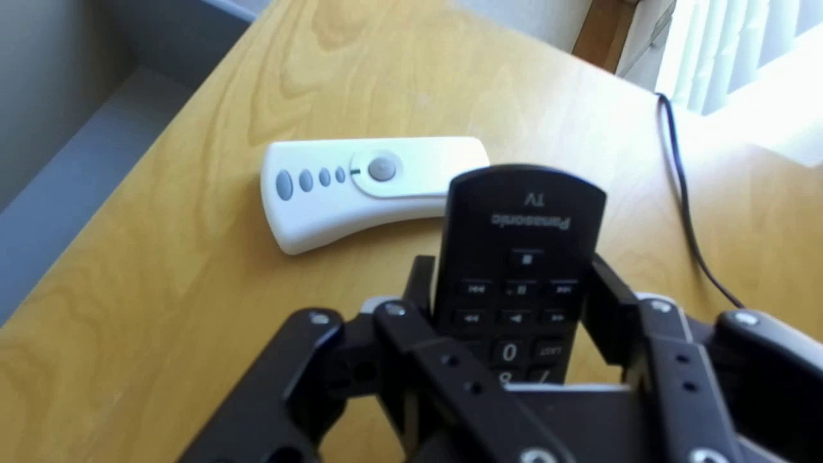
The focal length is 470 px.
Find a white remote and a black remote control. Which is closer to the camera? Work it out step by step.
White remote: at (341, 185), depth ≈ 25.0 cm
Black remote control: at (524, 209), depth ≈ 14.0 cm
Compare the depths: 14.0 < 25.0
Answer: black remote control
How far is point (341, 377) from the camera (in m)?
0.113
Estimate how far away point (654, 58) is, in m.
1.144
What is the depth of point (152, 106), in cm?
54.9
